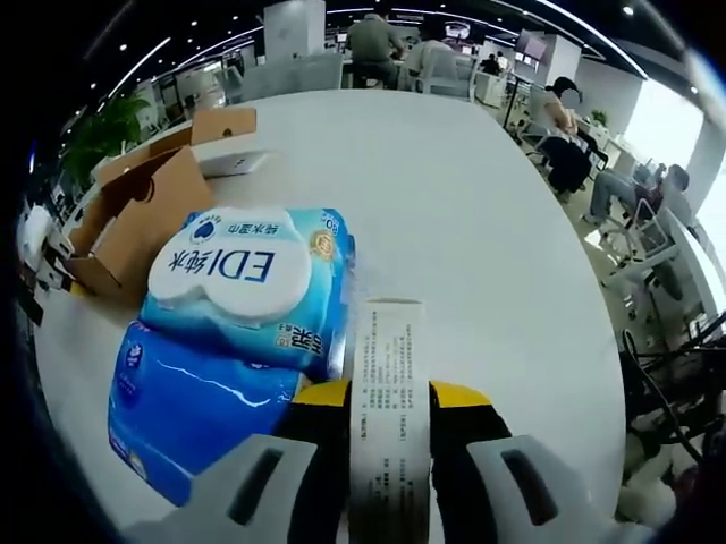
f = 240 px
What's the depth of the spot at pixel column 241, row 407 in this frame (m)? It's 0.081 metres away.
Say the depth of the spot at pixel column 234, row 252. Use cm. Approximately 11.7 centimetres.
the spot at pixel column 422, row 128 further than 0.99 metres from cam no
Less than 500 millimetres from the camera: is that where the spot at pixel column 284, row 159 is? yes
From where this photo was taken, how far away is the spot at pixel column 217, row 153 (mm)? About 343 millimetres.
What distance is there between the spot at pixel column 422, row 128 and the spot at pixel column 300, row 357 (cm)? Looks like 46.0 centimetres.
